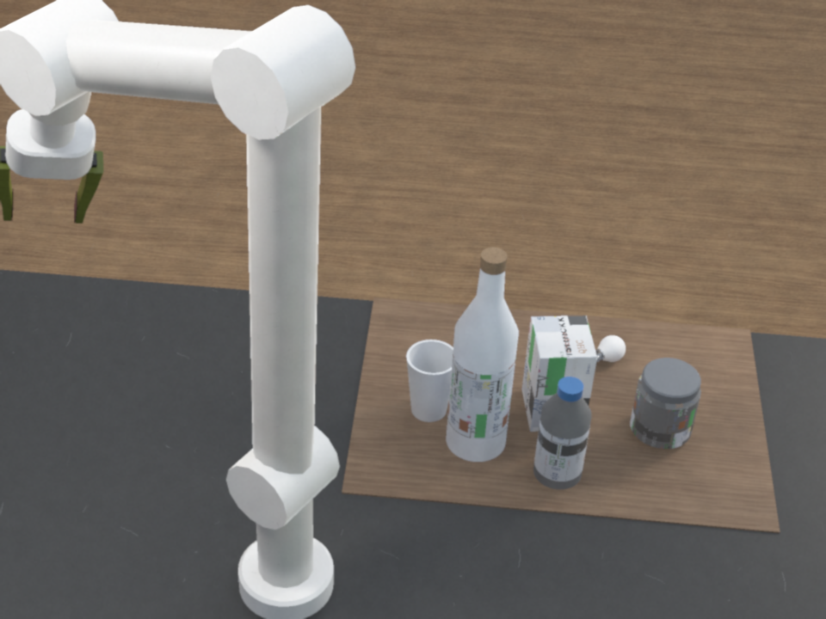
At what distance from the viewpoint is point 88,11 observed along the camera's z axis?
1247mm

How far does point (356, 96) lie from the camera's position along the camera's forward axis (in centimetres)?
387.0

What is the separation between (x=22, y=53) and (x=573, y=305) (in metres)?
2.14

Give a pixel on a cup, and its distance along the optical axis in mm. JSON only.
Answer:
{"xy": [429, 378], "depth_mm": 1766}

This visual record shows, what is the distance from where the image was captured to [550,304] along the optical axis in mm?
3229

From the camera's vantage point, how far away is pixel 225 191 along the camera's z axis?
11.523 feet

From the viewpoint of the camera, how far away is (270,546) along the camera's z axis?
5.030ft

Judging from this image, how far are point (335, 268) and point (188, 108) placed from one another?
786mm

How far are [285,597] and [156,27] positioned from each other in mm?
670

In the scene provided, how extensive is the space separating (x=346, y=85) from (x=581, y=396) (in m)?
0.62

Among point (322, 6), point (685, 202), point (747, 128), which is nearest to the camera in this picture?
point (685, 202)

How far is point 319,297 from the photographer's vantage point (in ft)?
6.60

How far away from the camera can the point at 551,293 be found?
326.0 cm

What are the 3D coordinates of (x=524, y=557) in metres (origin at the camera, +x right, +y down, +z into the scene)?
(0.131, 0.293, 1.667)

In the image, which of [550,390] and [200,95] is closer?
[200,95]

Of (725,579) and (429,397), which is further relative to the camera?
(429,397)

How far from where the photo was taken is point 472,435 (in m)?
1.75

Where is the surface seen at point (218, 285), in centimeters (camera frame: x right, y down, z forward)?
(-44.6, -5.4, 323.3)
